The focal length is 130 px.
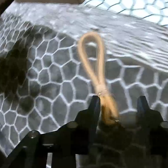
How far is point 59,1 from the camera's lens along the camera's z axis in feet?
0.92

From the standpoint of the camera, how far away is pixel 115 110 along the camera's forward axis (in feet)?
0.54

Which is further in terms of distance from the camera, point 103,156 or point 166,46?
point 166,46

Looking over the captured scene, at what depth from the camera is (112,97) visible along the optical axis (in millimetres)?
174

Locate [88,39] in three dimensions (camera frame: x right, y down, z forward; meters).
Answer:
(0.006, -0.074, 0.218)

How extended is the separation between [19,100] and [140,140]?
0.654 ft

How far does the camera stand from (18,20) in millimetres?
316

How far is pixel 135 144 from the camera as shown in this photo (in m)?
0.15

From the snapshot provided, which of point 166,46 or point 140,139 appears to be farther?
point 166,46

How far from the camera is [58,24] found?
0.845 feet

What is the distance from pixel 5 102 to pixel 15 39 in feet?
0.49

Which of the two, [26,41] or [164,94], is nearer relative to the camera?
[164,94]

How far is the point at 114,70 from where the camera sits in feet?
0.60

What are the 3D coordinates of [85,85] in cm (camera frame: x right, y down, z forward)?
(0.2, 0.2, 19.2)

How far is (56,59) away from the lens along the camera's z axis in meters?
0.23

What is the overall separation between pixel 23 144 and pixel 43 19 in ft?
0.93

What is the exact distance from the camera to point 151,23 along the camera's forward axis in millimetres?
195

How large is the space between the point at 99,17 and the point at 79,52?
0.286 feet

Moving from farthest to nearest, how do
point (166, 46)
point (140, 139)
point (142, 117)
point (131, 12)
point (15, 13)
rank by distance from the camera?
point (15, 13) > point (131, 12) > point (166, 46) > point (140, 139) > point (142, 117)

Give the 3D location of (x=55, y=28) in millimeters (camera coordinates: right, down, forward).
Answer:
(-64, -110, 255)

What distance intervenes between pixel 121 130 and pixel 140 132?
23 millimetres

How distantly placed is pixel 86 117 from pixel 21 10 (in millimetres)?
393

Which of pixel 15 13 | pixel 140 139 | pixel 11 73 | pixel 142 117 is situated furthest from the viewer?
pixel 15 13
